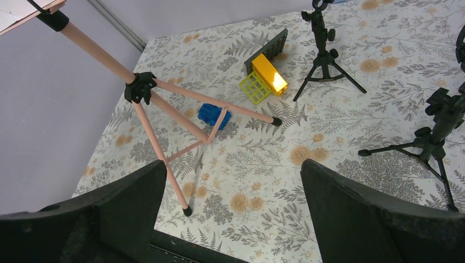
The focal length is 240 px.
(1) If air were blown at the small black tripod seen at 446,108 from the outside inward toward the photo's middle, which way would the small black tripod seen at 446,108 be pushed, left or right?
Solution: Left
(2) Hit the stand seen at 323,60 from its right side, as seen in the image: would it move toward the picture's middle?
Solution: Yes
